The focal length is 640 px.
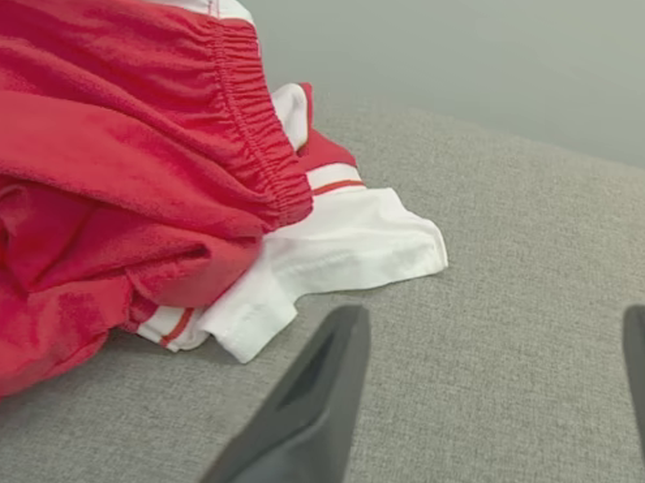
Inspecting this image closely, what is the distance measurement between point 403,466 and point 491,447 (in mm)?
36

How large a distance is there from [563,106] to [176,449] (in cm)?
66.2

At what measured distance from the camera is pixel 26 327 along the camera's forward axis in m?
0.23

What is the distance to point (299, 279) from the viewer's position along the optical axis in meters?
0.29

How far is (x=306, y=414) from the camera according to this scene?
80mm

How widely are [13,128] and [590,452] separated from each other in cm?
23.4

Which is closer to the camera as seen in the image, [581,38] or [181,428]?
[181,428]

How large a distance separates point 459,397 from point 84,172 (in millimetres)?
157

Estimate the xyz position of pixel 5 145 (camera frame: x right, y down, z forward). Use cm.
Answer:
(-9.5, -2.9, 22.3)

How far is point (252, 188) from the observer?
254 millimetres

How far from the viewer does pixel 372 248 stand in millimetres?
296

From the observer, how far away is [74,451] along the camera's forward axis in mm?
231

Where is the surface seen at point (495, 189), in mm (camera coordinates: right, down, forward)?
(108, -34, 391)

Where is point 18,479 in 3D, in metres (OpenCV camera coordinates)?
(-0.096, 0.077, 0.223)

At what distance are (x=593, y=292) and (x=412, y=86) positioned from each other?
530 millimetres

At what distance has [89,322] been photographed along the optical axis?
0.773 ft

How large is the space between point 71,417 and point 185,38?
0.14 metres

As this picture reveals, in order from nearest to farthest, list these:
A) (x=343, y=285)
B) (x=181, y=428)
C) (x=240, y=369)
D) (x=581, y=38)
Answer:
1. (x=181, y=428)
2. (x=240, y=369)
3. (x=343, y=285)
4. (x=581, y=38)

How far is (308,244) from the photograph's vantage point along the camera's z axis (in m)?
0.29

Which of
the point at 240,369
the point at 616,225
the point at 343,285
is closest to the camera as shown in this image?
the point at 240,369

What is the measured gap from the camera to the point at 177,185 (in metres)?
0.24

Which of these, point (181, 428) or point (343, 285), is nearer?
point (181, 428)

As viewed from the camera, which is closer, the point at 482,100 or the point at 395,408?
the point at 395,408
